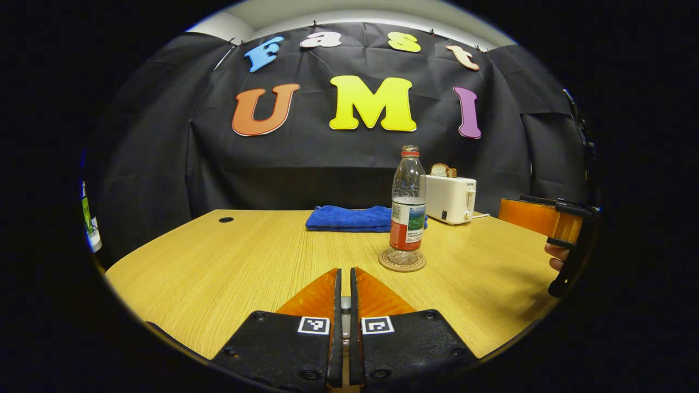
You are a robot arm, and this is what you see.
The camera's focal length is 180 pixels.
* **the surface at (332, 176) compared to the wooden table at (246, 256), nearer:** The wooden table at (246, 256).
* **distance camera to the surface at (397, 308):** 80 mm.
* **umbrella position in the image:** No umbrella in view.
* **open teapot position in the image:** Not in view.
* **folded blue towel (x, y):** (349, 218)
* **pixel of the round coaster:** (403, 267)
